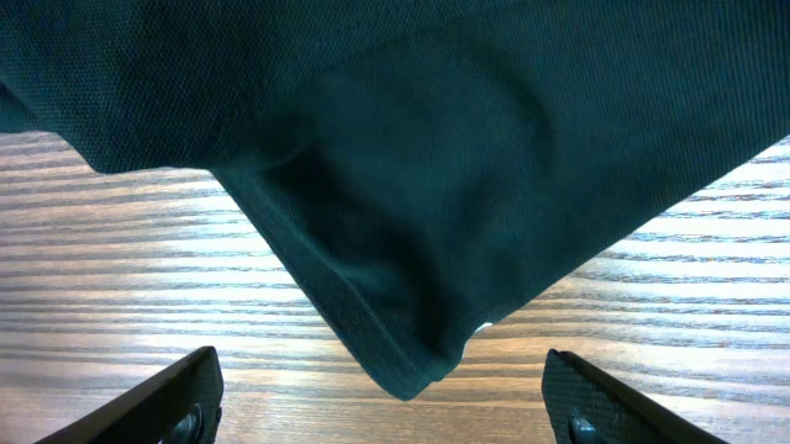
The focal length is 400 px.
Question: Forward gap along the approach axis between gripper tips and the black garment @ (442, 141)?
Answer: 4.5 cm in the pointing direction.

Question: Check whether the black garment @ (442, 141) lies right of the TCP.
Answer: Yep.

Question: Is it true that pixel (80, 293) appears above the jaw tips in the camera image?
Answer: Yep.

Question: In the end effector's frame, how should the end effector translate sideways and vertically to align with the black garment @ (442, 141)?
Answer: Shift 1.5 cm to the right and 4.4 cm up.

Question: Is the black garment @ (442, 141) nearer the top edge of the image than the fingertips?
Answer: Yep.

